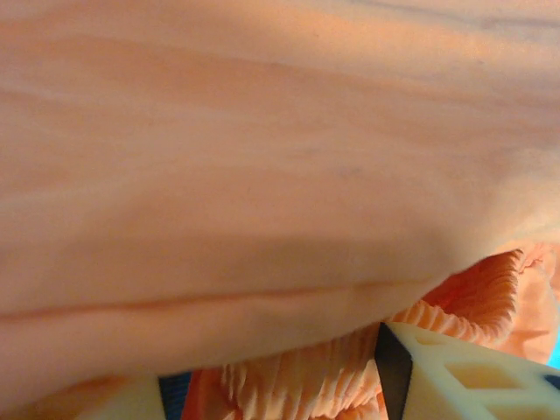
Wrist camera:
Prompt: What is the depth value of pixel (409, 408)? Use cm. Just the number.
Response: 7

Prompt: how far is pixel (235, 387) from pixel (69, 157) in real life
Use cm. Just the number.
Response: 6

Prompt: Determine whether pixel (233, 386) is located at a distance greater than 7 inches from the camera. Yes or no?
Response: no

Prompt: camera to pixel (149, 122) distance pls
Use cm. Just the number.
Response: 8

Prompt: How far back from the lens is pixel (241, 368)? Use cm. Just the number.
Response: 8

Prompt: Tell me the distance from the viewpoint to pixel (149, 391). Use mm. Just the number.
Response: 66

